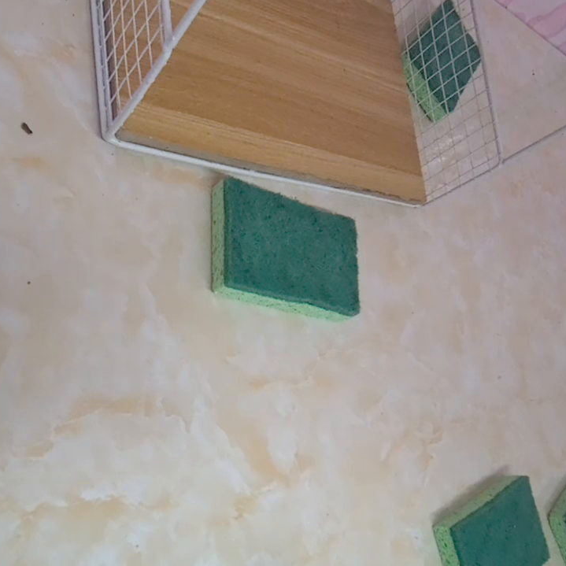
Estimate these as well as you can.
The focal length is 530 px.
Before I do anything, I need to know how wide the dark green sponge located at column 283, row 245 is. A rough figure will do. ~76 millimetres
